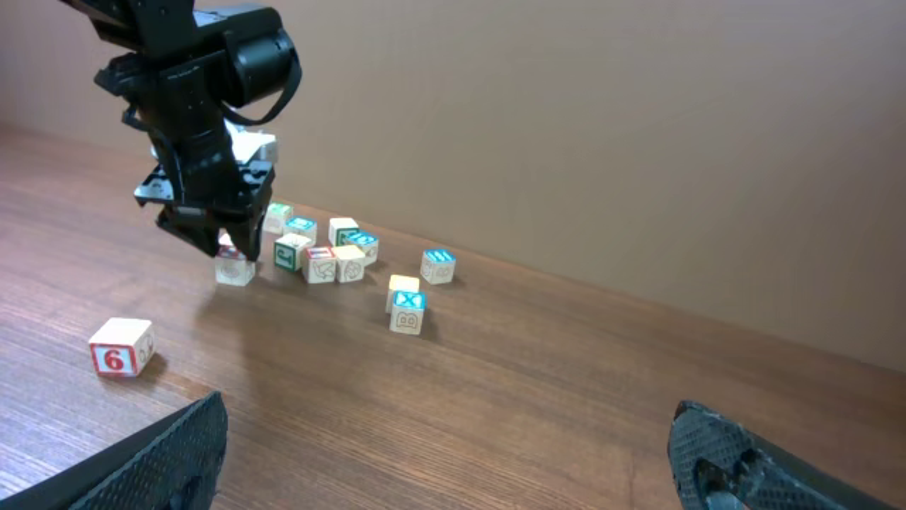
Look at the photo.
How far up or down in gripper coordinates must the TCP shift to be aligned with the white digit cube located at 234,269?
136mm down.
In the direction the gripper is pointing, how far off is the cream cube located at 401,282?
347mm.
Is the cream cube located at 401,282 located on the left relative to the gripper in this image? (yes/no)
Yes
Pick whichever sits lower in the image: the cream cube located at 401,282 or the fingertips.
The fingertips.
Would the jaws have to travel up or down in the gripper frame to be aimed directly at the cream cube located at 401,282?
Down.
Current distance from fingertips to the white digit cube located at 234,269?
Roughly 428mm.
